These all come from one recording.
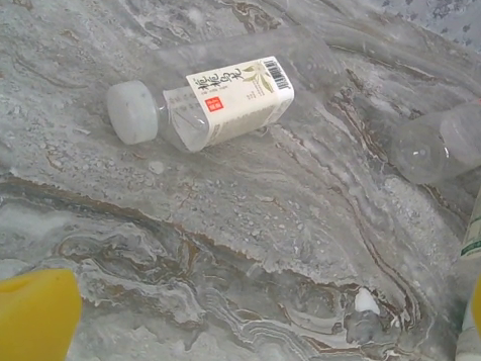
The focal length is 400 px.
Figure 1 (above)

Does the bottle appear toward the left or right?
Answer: right
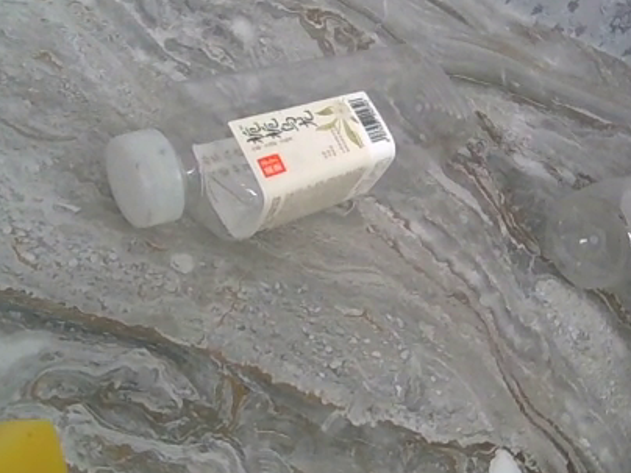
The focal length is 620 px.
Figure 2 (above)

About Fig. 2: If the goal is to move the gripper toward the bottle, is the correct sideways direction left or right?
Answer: right
